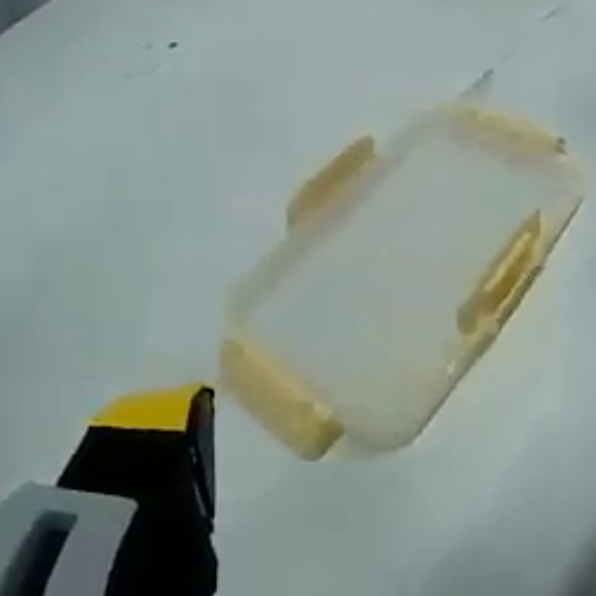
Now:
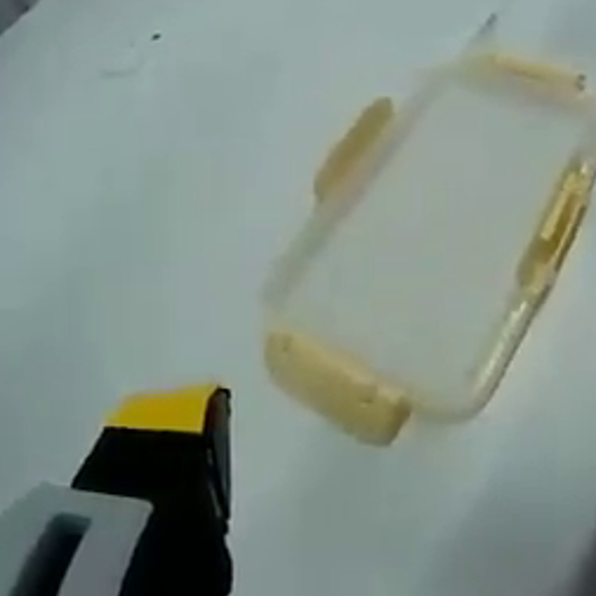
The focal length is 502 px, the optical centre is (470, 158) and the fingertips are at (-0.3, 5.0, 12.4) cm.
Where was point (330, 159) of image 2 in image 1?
[306, 188]
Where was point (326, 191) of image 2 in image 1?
[299, 218]
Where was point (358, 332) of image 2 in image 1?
[307, 352]
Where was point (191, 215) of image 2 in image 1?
[177, 221]
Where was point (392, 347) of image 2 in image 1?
[338, 370]
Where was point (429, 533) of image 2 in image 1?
[364, 552]
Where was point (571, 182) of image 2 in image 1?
[525, 242]
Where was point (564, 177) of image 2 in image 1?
[518, 237]
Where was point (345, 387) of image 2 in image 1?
[284, 401]
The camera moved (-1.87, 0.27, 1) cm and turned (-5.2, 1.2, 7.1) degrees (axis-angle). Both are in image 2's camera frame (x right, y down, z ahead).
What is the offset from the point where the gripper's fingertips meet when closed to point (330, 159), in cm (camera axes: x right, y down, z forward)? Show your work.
Match in image 1: (306, 188)
Lens distortion: too large to triangulate
Depth ≈ 21.5 cm
Right of the camera = (x − centre x) × depth ÷ focal length = (330 − 470) × 21.5 ÷ 502 = -6.0 cm
Down from the camera = (y − centre y) × depth ÷ focal length = (159 − 158) × 21.5 ÷ 502 = 0.0 cm
From the fingertips = (right, down, depth) − fingertips = (-6.0, 0.0, 21.5) − (-0.3, 5.0, 12.4) = (-5.7, -5.0, 9.1) cm
Between the fingers? no
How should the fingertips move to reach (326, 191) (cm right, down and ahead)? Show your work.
Match in image 1: (299, 218)
Lens distortion: too large to triangulate
Depth ≈ 21.9 cm
Right of the camera ≈ -6.5 cm
Down from the camera ≈ 1.5 cm
From the fingertips = (right, down, depth) − fingertips = (-6.5, 1.5, 21.9) − (-0.3, 5.0, 12.4) = (-6.2, -3.5, 9.5) cm
Between the fingers? no
